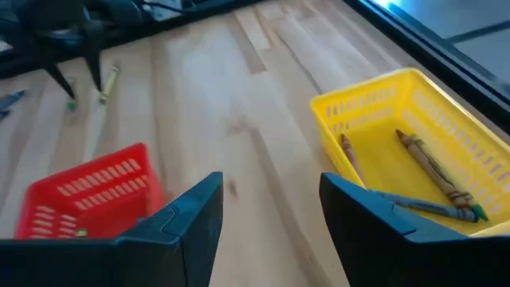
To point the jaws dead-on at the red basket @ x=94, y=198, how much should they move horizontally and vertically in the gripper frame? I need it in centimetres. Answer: 17.1 centimetres to the left; 8.7 centimetres down
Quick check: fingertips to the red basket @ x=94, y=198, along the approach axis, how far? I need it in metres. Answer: approximately 0.128 metres
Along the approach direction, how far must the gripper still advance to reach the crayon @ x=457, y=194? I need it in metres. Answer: approximately 0.091 metres
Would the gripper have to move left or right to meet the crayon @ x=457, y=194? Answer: right
